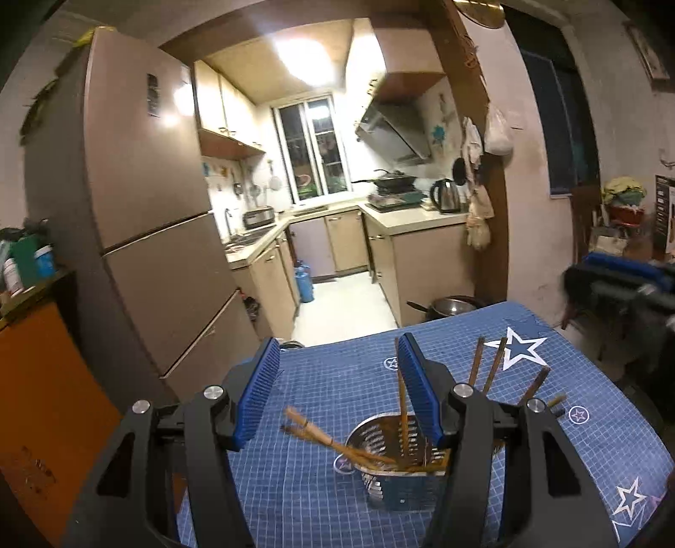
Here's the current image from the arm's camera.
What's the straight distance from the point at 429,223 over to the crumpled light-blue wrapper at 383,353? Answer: Crumpled light-blue wrapper not found.
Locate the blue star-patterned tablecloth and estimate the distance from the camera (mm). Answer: 337,379, 493 mm
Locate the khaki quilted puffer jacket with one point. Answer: Khaki quilted puffer jacket not visible.
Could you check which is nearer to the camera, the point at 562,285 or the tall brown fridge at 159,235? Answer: The tall brown fridge at 159,235.
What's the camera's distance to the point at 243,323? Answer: 1042 mm.
